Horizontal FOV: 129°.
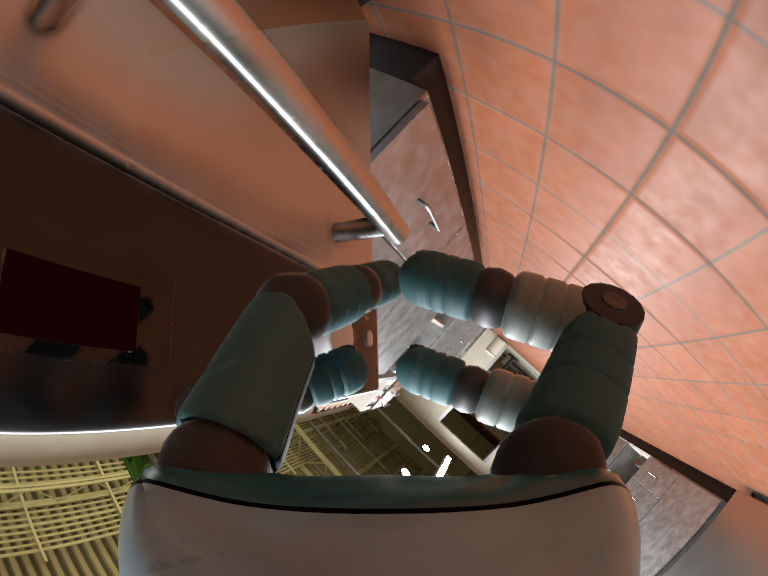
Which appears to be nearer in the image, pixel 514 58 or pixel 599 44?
pixel 599 44

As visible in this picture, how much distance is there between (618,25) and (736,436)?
1417 millimetres

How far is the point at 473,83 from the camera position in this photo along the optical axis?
1.923ft

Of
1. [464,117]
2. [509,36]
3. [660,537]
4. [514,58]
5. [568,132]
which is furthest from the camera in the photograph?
[660,537]

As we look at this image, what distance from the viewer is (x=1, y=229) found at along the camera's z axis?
0.170ft

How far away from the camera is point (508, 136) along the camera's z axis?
671 millimetres

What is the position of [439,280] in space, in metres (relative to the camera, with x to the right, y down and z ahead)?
(0.014, -0.002, 0.084)

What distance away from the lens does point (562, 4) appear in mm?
279

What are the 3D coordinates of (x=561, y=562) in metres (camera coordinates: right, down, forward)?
(0.018, 0.028, 0.024)

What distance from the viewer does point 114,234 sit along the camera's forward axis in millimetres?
95

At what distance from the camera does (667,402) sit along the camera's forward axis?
45.35 inches

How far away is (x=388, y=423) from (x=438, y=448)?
7.530 ft

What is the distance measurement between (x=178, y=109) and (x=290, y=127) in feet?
0.192

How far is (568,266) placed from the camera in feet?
3.343

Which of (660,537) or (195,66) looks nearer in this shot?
(195,66)

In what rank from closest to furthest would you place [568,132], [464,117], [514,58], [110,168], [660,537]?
[110,168] → [514,58] → [568,132] → [464,117] → [660,537]

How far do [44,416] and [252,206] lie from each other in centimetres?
15.2

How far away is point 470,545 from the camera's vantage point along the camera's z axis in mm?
26

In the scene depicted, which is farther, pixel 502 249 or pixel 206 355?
pixel 502 249

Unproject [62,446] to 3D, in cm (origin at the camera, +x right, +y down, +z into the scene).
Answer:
(-166.4, 82.0, 106.5)

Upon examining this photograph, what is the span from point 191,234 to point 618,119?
550mm

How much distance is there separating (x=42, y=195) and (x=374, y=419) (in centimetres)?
1410.0

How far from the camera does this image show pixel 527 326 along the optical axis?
7.5 centimetres
